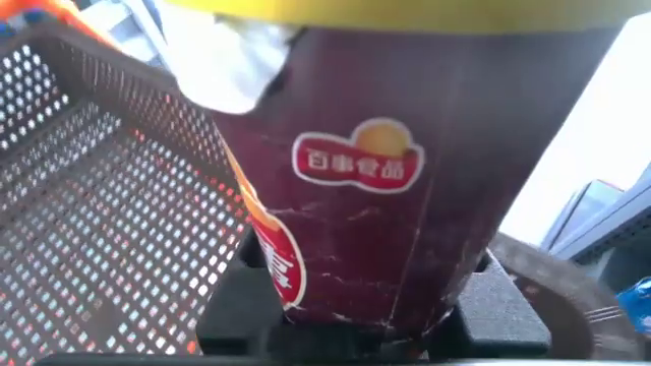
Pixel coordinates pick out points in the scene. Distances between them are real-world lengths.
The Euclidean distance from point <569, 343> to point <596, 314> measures 0.8in.
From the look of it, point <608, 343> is 5.9in from the camera.
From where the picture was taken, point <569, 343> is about 6.5in away.
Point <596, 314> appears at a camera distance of 6.2in.
